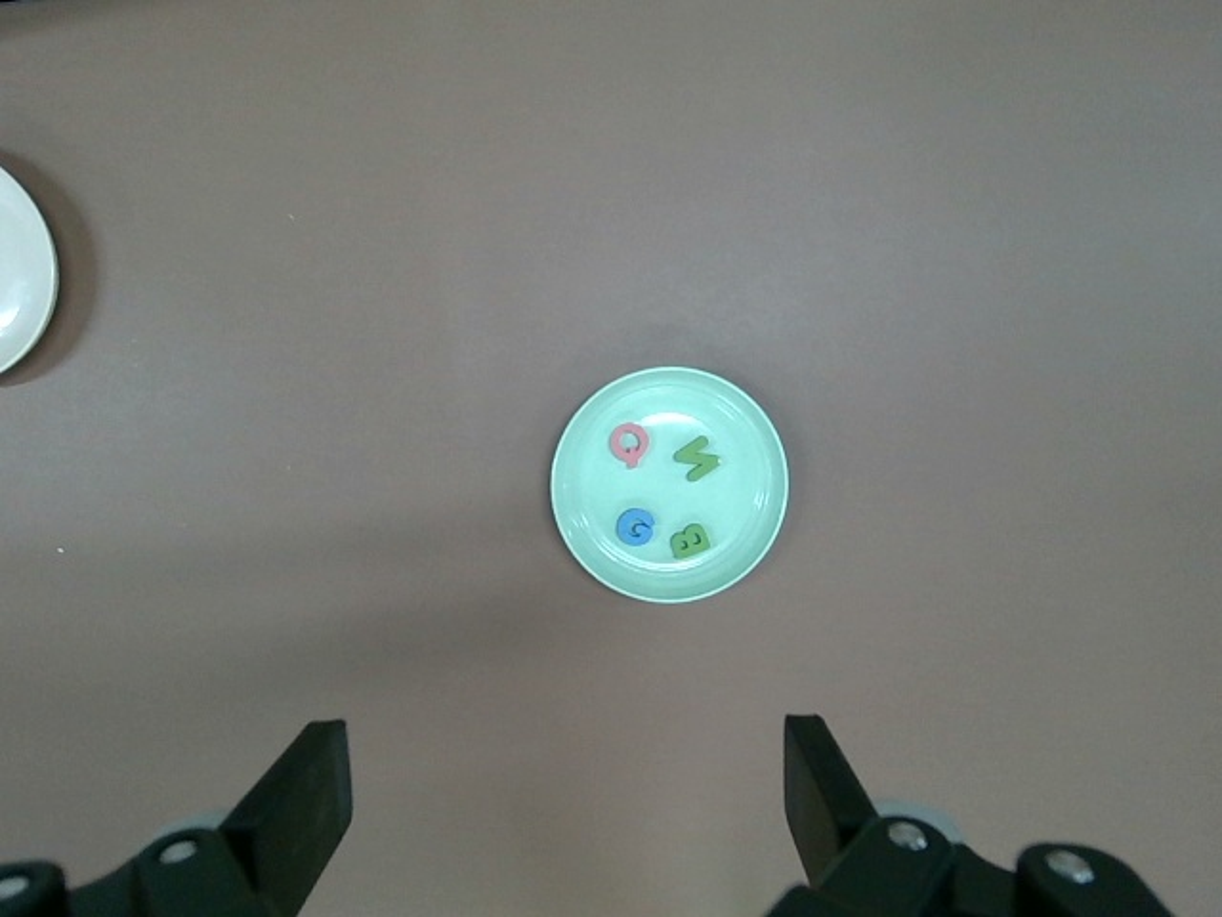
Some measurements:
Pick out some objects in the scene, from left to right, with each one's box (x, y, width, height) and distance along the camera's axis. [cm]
white plate: [0, 168, 57, 205]; 59.4 cm
mint green plate: [552, 367, 237, 237]; 63.4 cm
pink letter: [609, 422, 40, 48]; 63.0 cm

